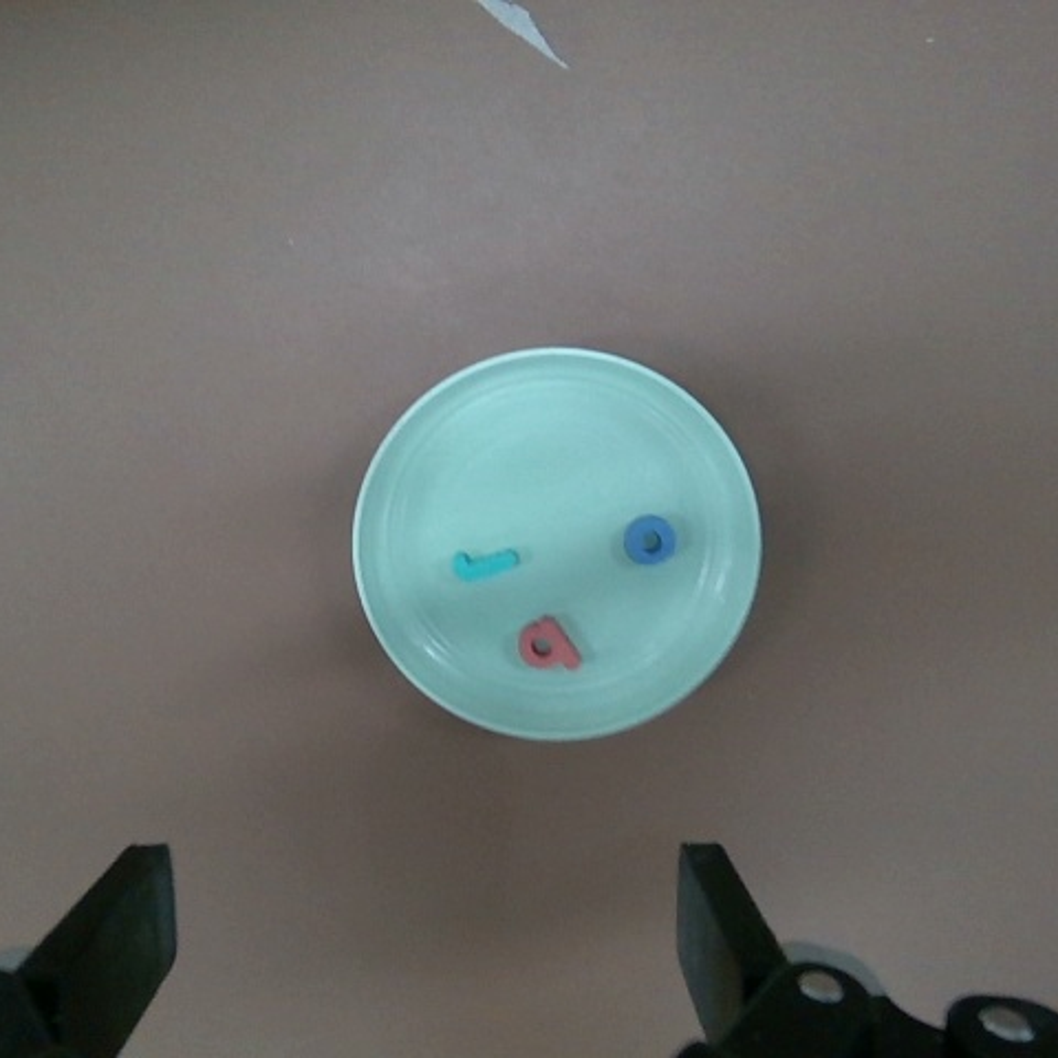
Q: I'm wondering whether the green plate at x=503, y=494 is less wide than 11 cm.
A: No.
Q: What's the depth of the green plate at x=503, y=494 in this frame? A rough figure will do.
A: 43 cm or so.
